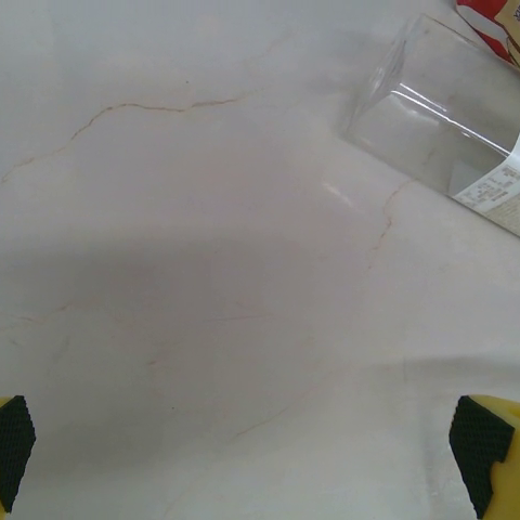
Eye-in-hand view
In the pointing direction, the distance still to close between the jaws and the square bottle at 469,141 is 5.7 in.
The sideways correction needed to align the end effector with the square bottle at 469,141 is 4.5 in to the right.
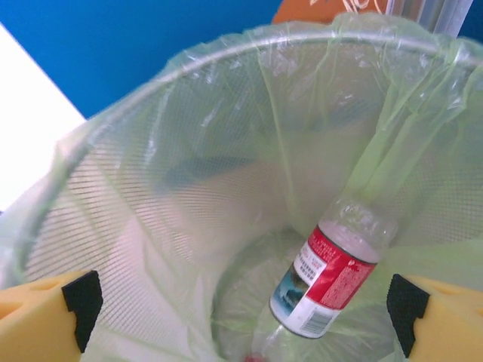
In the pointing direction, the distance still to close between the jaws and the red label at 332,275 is 4.4 in.
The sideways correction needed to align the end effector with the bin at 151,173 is 2.5 in to the left.
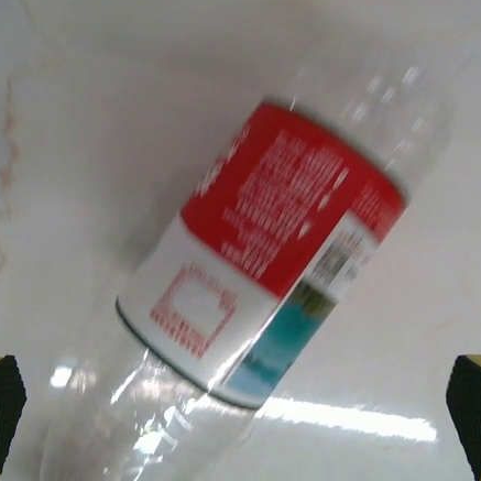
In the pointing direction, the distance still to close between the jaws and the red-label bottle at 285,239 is 1.8 in.
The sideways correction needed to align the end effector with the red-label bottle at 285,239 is 0.6 in to the right.
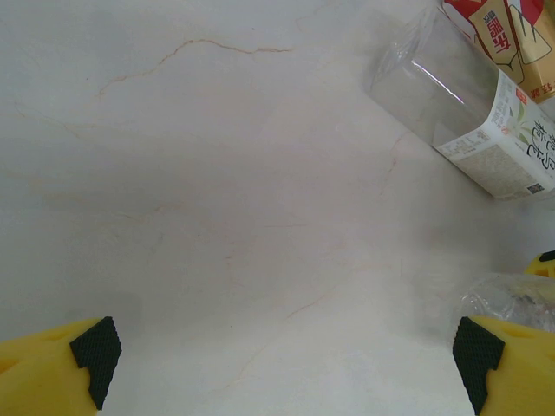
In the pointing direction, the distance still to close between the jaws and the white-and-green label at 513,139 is 6.5 in.
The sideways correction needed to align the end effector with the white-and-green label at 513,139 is 6.4 in to the right.
